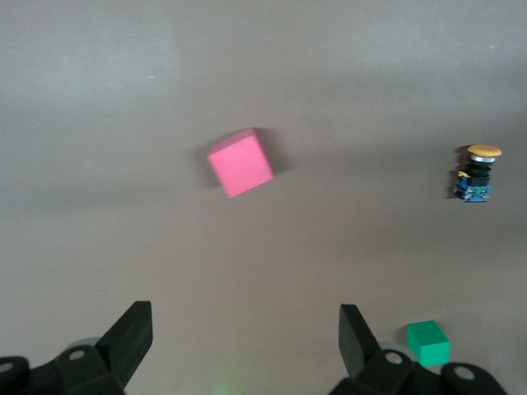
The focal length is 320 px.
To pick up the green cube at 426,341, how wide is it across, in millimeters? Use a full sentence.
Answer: The width across the green cube at 426,341 works out to 68 millimeters.
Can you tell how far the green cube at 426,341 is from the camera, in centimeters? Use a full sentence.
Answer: The estimated depth of the green cube at 426,341 from the camera is 53.0 centimeters.
